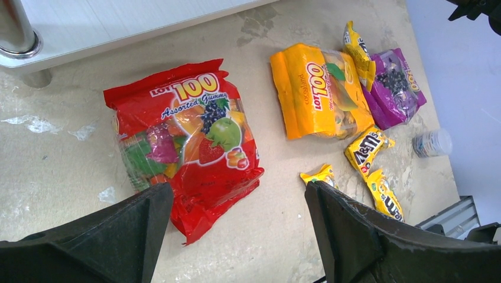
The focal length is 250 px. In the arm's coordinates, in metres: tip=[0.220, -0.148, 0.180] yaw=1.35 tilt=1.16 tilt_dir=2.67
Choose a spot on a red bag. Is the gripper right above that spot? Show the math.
Red bag: pixel (188, 148)
Where the gripper would land: (181, 198)
Offset right in the image: about -0.007 m, after correcting for the viewing angle (in raw pixels, the point is right of the landing spot)
Offset up in the image: about 0.044 m
Image right, in the arm's axes = (cos(yaw), sin(yaw)) = (cos(1.35), sin(1.35)) = (0.219, 0.976)
Image up, in the arm's axes = (-sin(yaw), cos(yaw)) = (-0.976, 0.219)
Move = offset right * image right + offset up * image up = -0.007 * (0.219, 0.976) + 0.044 * (-0.976, 0.219) = (-0.044, 0.003) m
Goal = tip + move = (0.220, -0.148) + (-0.044, 0.003) = (0.176, -0.145) m
Length of the move = sqrt((-0.044)^2 + 0.003^2) = 0.044 m
Lined up (within 0.02 m)? 0.044 >= 0.02, so no
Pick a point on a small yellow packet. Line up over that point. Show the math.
Small yellow packet: pixel (387, 204)
Where the gripper would land: (181, 198)
Offset right in the image: about 0.369 m
Offset up in the image: about 0.000 m
Image right, in the arm's axes = (cos(yaw), sin(yaw)) = (cos(1.35), sin(1.35)) = (0.219, 0.976)
Image up, in the arm's axes = (-sin(yaw), cos(yaw)) = (-0.976, 0.219)
Move = offset right * image right + offset up * image up = 0.369 * (0.219, 0.976) + 0.000 * (-0.976, 0.219) = (0.081, 0.360) m
Goal = tip + move = (0.220, -0.148) + (0.081, 0.360) = (0.301, 0.212) m
Length of the move = sqrt(0.081^2 + 0.360^2) = 0.369 m
Lined up before the move (within 0.02 m)? 0.369 >= 0.02, so no
